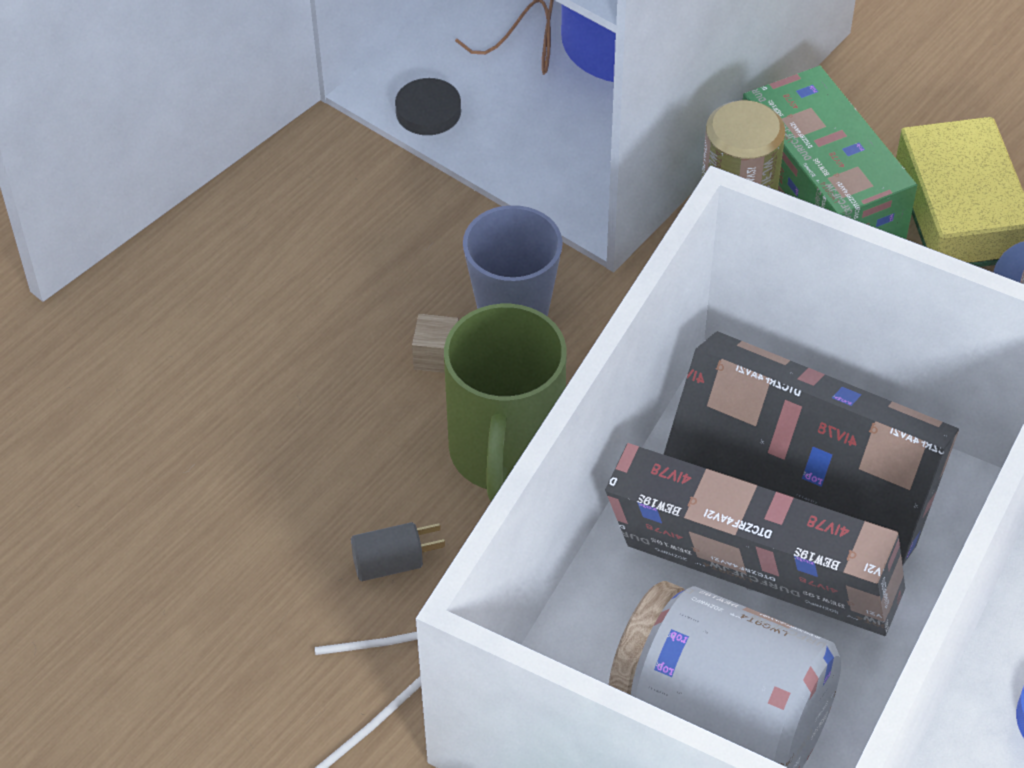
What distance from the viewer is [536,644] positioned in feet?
4.558

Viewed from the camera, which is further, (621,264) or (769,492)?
(621,264)

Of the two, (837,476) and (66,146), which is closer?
(837,476)

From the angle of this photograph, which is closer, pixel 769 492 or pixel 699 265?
pixel 769 492

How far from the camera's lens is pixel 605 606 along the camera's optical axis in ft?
4.612

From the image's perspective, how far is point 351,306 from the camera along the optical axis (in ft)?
5.120

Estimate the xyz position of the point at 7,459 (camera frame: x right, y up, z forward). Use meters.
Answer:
(-0.340, -0.051, 1.483)

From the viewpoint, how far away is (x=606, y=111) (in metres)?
1.665

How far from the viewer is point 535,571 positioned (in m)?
1.352

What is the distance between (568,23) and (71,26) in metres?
0.416

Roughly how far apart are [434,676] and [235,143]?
536 mm

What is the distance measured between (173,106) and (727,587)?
1.691 ft

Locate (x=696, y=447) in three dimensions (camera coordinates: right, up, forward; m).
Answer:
(0.120, -0.041, 1.430)

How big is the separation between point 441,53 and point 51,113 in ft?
1.184

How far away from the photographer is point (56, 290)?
1.566 m

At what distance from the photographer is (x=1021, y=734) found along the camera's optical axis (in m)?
1.351

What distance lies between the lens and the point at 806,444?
4.585 feet
